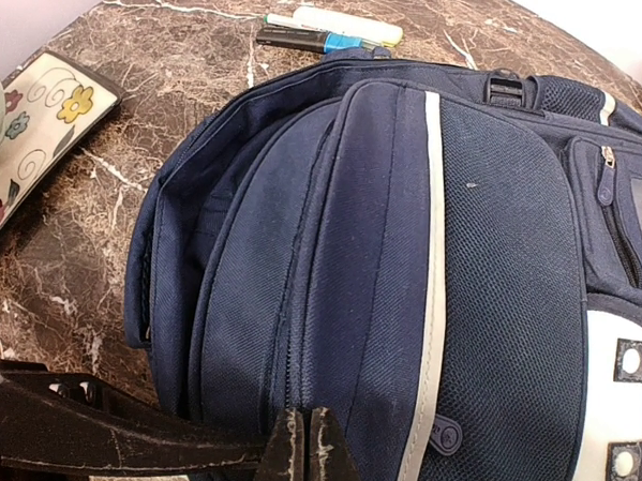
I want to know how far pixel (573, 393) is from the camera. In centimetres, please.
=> 12.1 cm
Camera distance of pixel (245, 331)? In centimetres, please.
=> 13.4 cm
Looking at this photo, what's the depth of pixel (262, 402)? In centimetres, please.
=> 12.3 cm
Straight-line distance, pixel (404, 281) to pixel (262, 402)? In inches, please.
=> 2.7 in
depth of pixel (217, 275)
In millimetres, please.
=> 146 mm
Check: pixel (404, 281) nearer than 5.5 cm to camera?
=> nope
